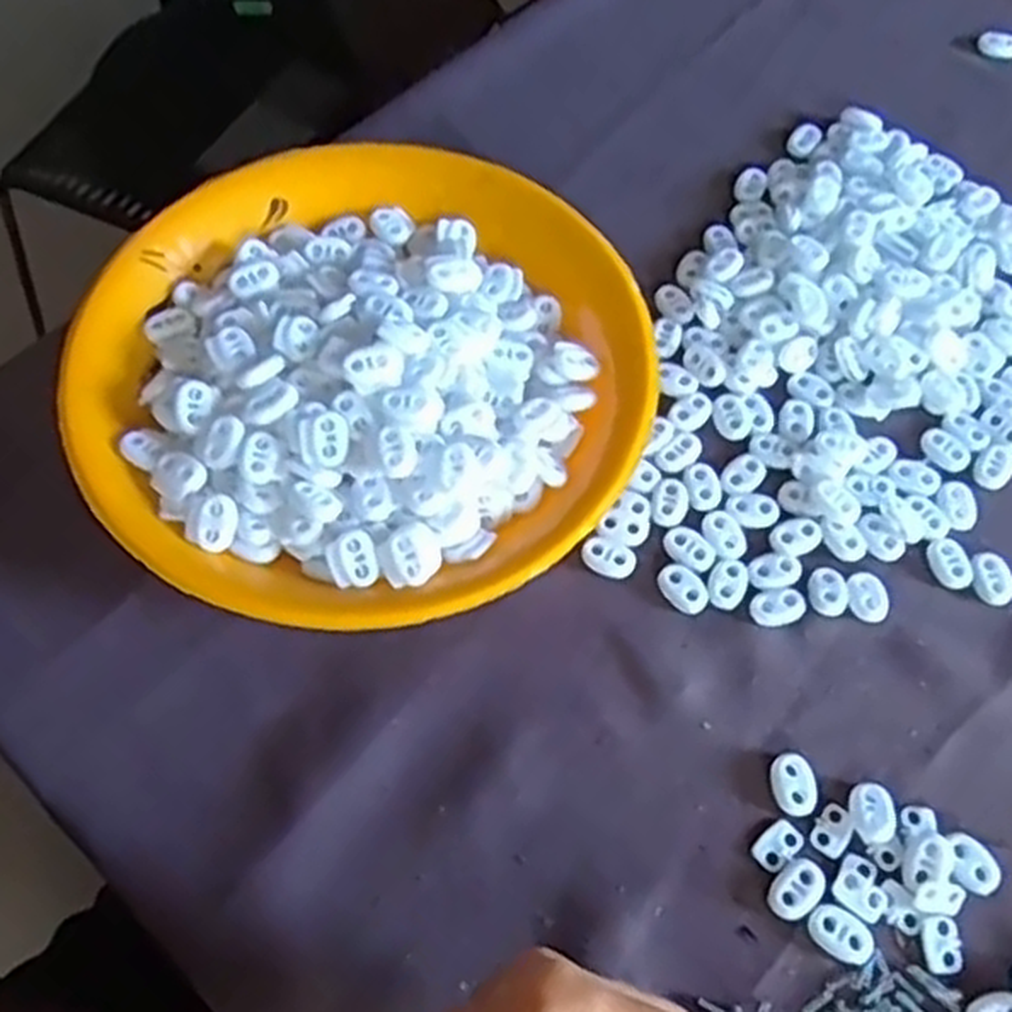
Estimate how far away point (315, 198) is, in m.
0.416
